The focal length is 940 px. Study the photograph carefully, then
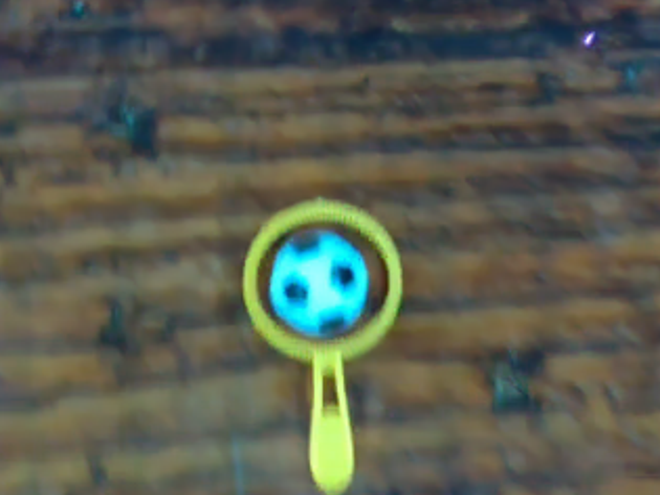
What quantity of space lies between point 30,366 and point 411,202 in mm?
158

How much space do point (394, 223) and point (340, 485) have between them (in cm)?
10.4

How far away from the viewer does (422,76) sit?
364 mm

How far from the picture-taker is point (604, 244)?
366 mm

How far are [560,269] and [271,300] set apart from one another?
0.11 m

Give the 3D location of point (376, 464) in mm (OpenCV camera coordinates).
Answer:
(18, 85, 367)

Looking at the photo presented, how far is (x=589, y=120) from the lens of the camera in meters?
0.36

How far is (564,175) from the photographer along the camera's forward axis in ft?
1.20

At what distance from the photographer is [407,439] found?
14.44 inches

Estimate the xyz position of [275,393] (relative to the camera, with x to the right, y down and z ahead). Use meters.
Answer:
(-0.021, 0.056, 0.366)

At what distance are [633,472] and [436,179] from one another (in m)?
0.14

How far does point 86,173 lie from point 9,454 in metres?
0.11

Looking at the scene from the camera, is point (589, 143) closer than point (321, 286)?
No

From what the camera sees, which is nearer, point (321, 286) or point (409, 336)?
point (321, 286)

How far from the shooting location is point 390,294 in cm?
36.4

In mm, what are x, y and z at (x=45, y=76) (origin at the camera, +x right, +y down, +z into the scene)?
(-106, -64, 362)

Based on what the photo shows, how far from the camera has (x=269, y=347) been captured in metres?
0.36

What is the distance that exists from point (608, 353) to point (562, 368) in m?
0.02

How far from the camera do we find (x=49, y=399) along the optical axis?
1.195 ft

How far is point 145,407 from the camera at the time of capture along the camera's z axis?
36.5 cm
